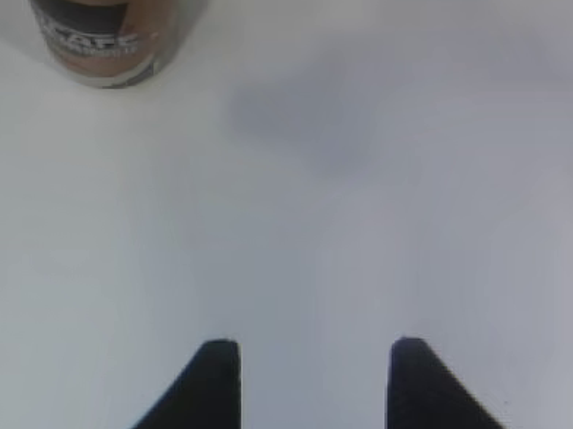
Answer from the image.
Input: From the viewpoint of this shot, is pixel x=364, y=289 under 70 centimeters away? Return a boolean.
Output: true
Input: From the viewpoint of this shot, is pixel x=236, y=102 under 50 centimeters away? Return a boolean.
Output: true
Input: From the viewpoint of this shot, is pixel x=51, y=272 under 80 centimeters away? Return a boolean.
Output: true
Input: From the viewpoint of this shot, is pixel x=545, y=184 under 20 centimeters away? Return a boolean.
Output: false
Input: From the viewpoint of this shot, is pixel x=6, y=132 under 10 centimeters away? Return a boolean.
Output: false
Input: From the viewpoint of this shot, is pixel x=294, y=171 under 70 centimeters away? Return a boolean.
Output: true
